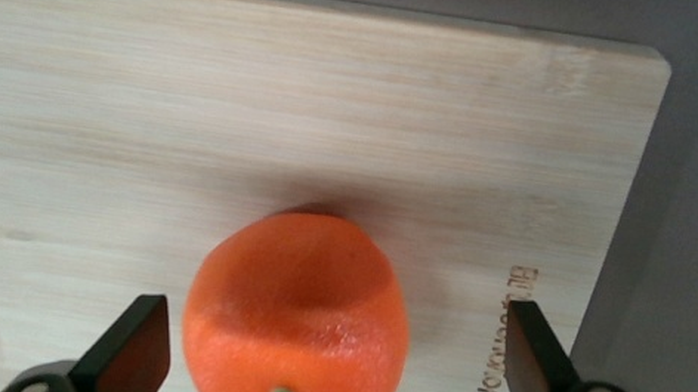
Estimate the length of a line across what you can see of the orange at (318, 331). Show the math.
Actual size ≈ 7.2 cm
Edges: (186, 299), (407, 354)
Apparent size = √((407 - 186)² + (354 - 299)²) = 228 px
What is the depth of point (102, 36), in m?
0.188
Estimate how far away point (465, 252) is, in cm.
21.1
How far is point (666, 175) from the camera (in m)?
0.206
